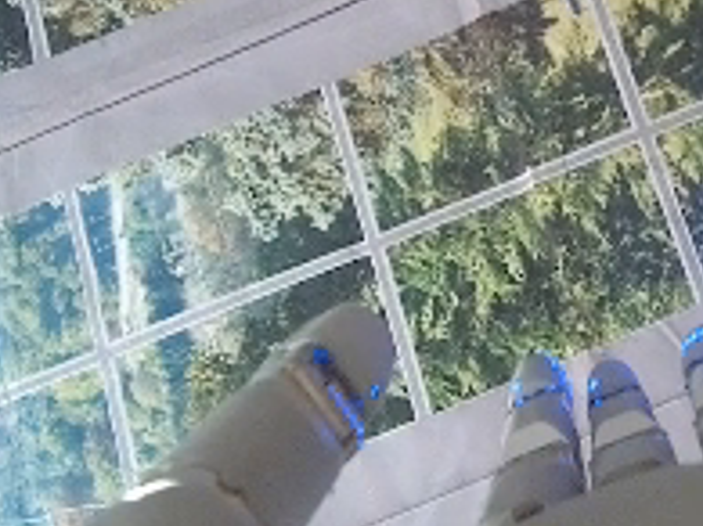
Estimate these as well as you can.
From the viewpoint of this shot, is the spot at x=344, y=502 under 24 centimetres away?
No.
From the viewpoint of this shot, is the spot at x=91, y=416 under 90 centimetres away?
Yes.
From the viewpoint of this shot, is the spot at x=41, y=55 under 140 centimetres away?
Yes.
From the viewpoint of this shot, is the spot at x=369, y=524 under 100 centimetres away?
Yes.
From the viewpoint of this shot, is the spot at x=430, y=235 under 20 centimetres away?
No.
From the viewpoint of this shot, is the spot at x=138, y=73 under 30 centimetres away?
No.
